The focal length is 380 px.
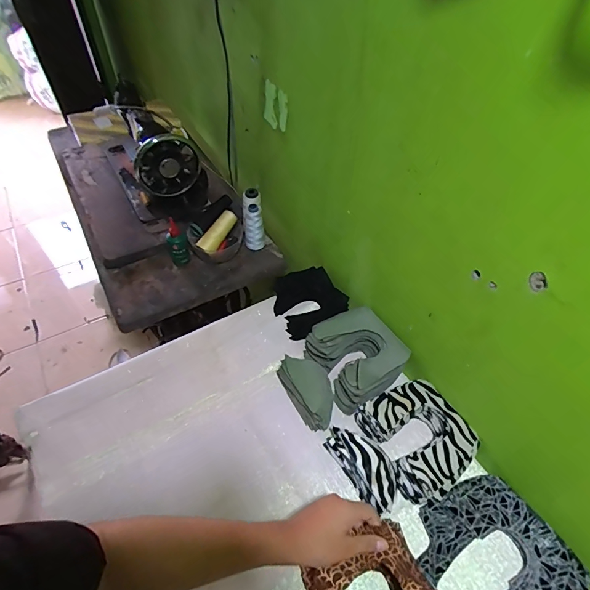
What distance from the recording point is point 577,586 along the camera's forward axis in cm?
48.8

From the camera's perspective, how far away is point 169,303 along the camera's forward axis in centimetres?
80.4

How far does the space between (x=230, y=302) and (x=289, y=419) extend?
58.1 centimetres

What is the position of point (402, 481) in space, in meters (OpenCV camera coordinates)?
(0.161, 0.280, 0.570)

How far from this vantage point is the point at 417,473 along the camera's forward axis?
551 millimetres

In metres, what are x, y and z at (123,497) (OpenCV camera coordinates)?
(-0.264, 0.312, 0.585)

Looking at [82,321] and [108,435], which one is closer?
[108,435]

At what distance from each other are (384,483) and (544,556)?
8.85 inches

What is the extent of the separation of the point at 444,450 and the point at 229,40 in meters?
0.894

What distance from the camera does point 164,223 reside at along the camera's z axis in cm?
93.2

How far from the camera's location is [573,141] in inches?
12.90

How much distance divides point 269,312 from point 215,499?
1.138ft

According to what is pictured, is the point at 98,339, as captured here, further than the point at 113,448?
Yes

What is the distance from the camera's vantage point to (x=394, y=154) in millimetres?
540

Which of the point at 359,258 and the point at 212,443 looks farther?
the point at 359,258

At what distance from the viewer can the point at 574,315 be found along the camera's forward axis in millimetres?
390

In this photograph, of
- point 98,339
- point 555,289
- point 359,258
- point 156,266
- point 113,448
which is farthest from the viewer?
point 98,339

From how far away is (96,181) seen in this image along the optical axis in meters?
1.060

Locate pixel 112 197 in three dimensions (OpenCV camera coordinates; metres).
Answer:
(-0.479, -0.256, 0.998)

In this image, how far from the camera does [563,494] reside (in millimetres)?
503

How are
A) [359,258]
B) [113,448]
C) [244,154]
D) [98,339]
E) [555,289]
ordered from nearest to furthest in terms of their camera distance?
[555,289] < [113,448] < [359,258] < [244,154] < [98,339]

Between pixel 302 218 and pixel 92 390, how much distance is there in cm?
53.7

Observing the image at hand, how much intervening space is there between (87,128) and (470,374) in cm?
140.6
